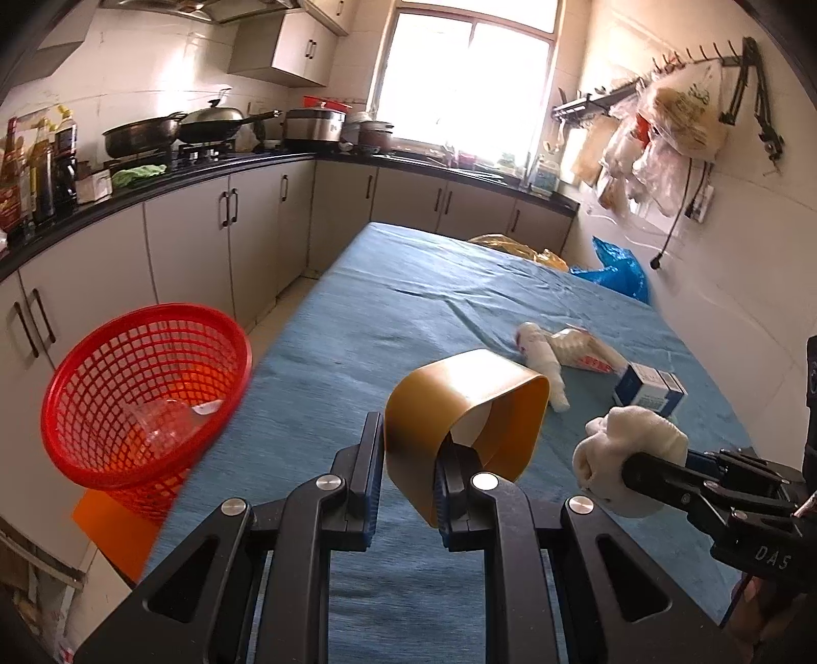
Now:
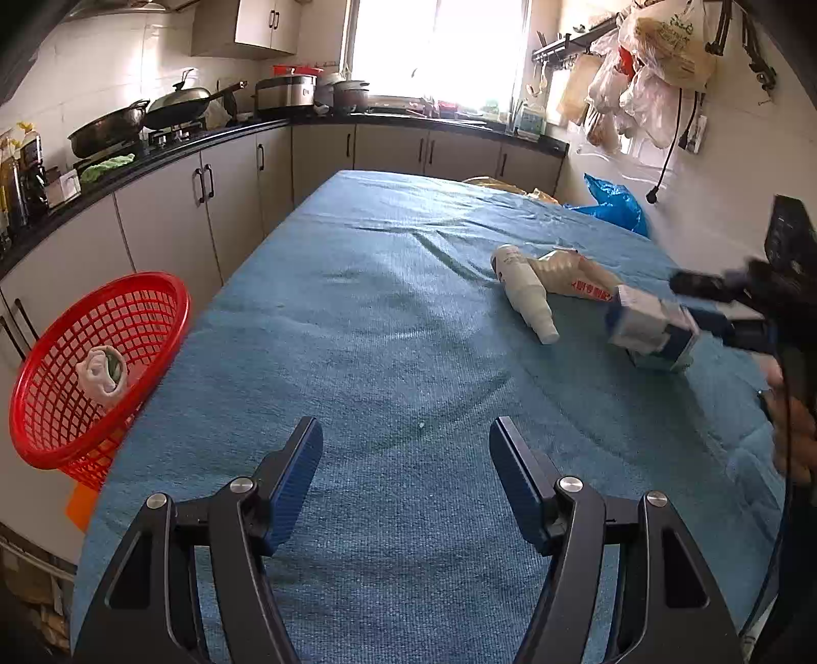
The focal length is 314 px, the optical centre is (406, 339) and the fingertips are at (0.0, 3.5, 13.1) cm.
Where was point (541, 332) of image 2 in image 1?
[554, 402]
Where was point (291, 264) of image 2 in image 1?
[341, 321]
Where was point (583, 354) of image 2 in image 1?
[587, 420]
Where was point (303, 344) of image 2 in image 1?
[363, 401]
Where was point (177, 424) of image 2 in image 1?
[251, 462]
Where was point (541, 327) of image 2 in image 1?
[554, 398]
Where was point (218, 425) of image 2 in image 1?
[294, 467]
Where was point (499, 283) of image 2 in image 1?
[520, 356]
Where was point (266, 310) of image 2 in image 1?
[326, 365]
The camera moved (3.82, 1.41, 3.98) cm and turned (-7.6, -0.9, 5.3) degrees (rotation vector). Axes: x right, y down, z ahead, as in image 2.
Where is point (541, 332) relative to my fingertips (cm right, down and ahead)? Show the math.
Match in image 1: (554, 402)
Lens distortion: too large to triangulate
Estimated depth ≈ 20.7 cm
Right of the camera ≈ 9.5 cm
Down from the camera ≈ -0.5 cm
Offset = (right, down, depth) − fingertips = (9.5, -0.5, 20.7) − (0.0, 3.5, 13.1) = (9.5, -4.0, 7.6) cm
Would closing now pinch that exact spot? no
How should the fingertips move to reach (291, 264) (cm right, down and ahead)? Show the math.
Match in image 1: (341, 321)
Lens distortion: too large to triangulate
Estimated depth ≈ 25.1 cm
Right of the camera ≈ -9.9 cm
Down from the camera ≈ -6.4 cm
Offset = (right, down, depth) − fingertips = (-9.9, -6.4, 25.1) − (0.0, 3.5, 13.1) = (-9.9, -9.9, 12.0) cm
Would closing now pinch that exact spot? no
